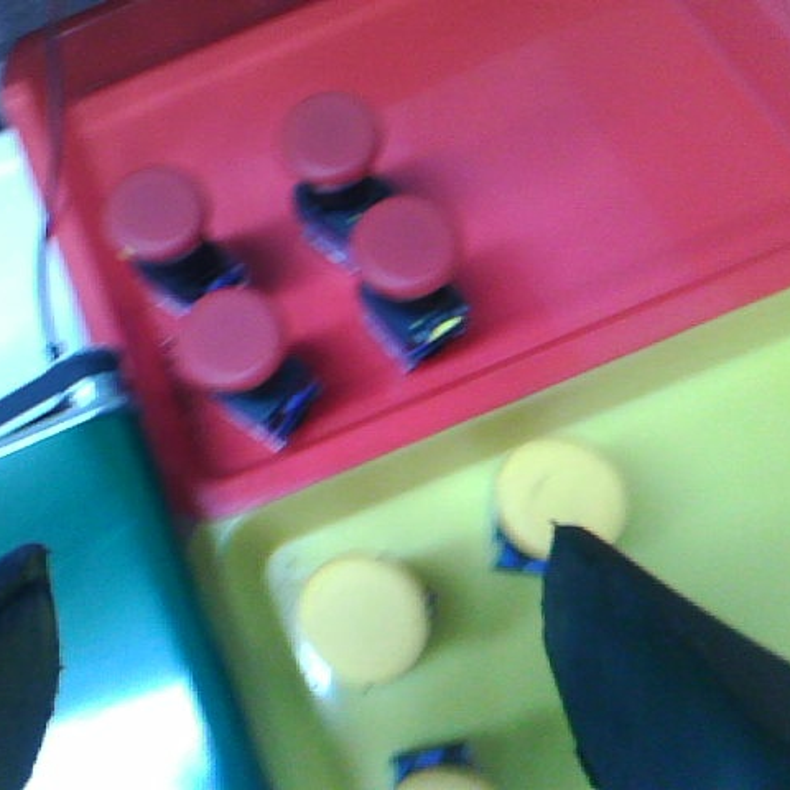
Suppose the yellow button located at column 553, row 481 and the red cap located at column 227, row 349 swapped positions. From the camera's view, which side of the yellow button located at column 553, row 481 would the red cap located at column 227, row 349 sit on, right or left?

right

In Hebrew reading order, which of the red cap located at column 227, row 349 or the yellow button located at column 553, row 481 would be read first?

the yellow button

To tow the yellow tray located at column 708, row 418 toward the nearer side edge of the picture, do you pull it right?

yes

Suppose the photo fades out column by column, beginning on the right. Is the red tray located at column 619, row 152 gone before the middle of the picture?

yes

